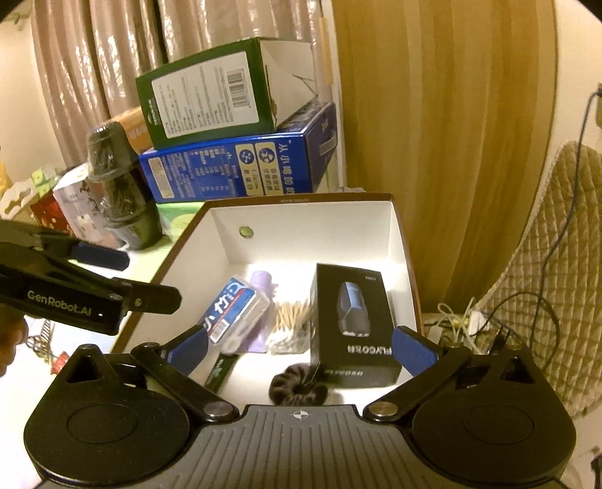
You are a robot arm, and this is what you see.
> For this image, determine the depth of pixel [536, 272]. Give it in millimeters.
455 mm
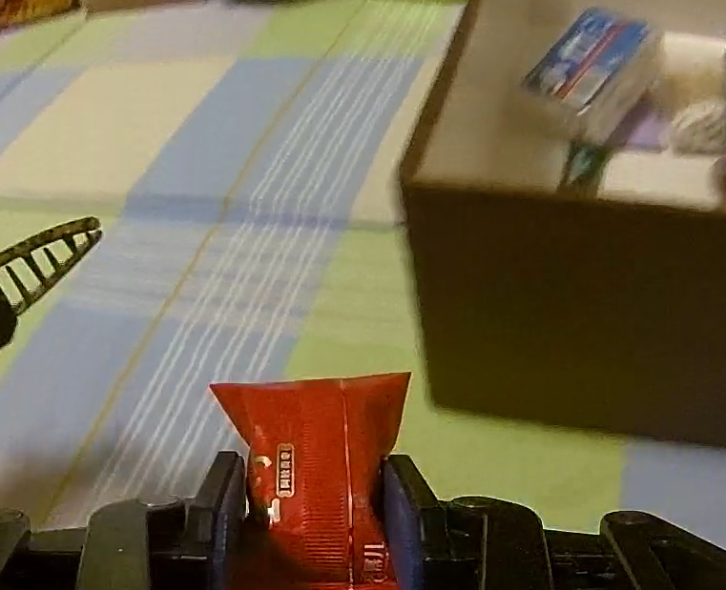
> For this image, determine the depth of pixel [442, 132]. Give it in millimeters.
239 mm
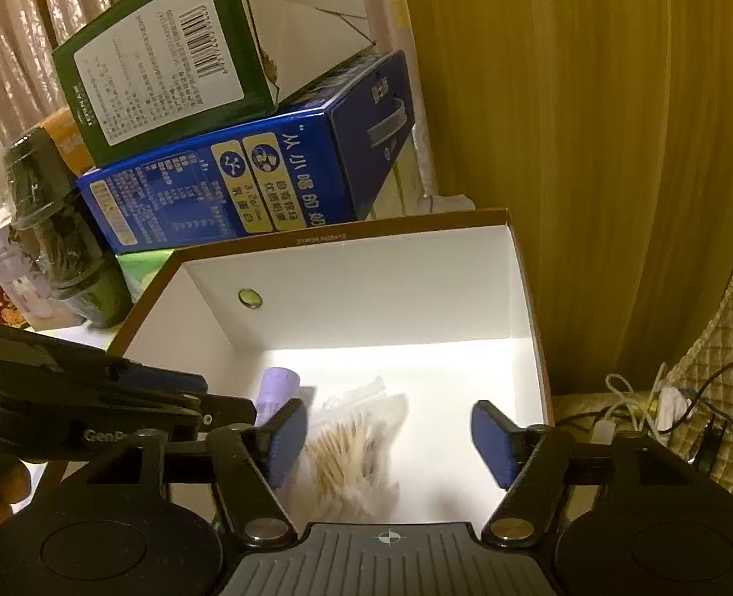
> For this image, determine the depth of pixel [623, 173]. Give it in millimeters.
445 mm
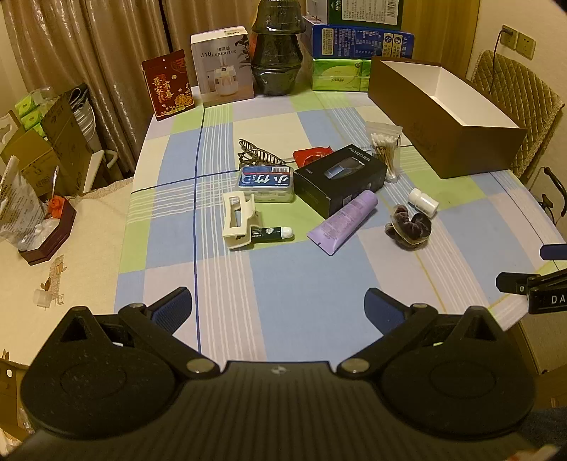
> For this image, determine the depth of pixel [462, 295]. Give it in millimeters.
276 mm
